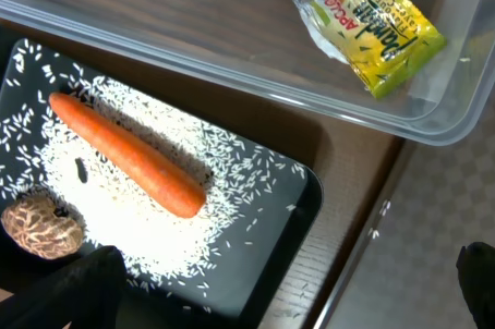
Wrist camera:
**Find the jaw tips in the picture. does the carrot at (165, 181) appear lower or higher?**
Higher.

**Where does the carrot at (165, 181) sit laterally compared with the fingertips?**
Left 3.7 inches.

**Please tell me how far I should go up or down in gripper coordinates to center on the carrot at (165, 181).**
Down 2.8 inches.

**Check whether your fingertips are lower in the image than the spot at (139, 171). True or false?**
True.

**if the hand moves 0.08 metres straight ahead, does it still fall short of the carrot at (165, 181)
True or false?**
True.

